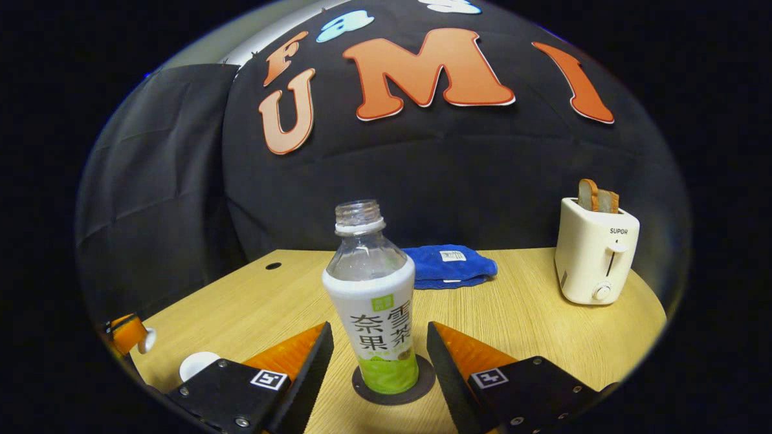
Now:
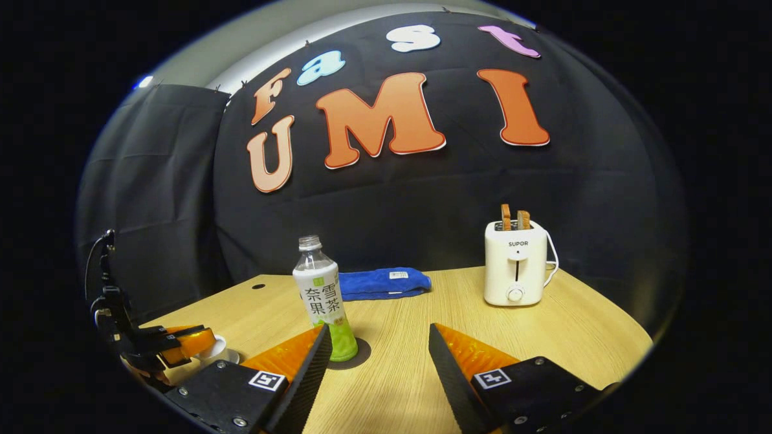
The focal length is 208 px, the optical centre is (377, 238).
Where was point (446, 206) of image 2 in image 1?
[515, 173]
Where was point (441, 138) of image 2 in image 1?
[508, 94]
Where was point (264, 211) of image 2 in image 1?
[279, 176]
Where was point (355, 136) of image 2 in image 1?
[397, 84]
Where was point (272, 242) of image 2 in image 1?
[290, 210]
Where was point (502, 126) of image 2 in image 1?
[571, 95]
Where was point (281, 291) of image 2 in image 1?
[301, 272]
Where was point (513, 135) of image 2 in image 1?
[583, 106]
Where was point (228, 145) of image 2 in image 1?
[238, 111]
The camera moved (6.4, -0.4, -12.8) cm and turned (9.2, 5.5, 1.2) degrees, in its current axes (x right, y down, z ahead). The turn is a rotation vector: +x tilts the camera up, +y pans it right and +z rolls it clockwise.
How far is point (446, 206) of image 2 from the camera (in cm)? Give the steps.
Match in image 1: (515, 173)
Lens distortion: too large to triangulate
Depth ~ 49.7 cm
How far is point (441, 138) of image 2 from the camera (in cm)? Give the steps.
Match in image 1: (508, 94)
Lens distortion: too large to triangulate
Depth ~ 44.0 cm
